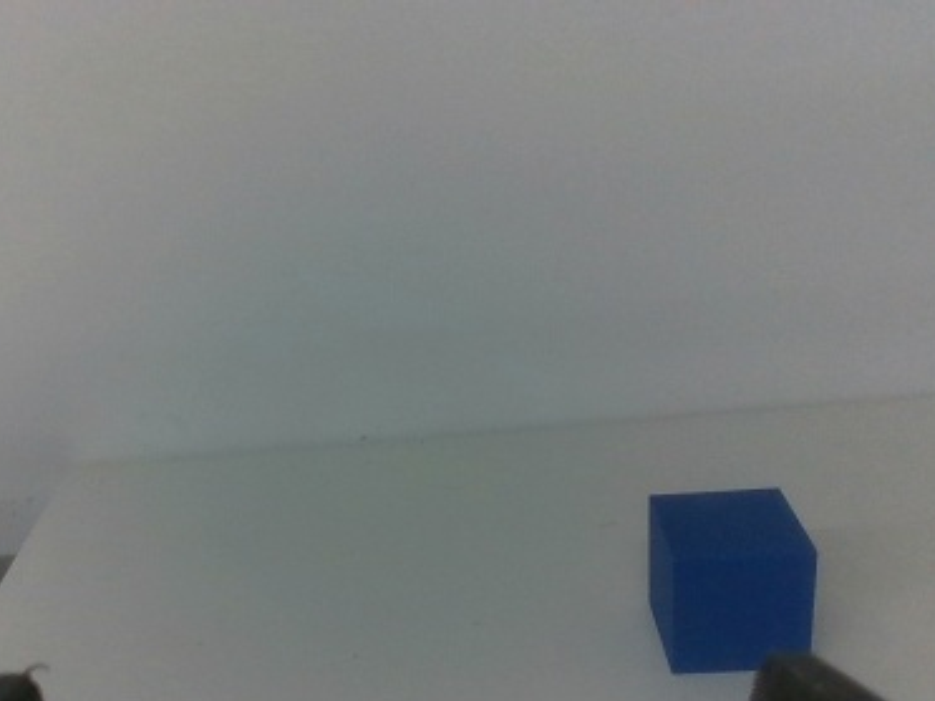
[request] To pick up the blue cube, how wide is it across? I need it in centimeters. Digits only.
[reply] 5.8
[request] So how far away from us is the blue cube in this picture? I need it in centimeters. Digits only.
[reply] 39.8
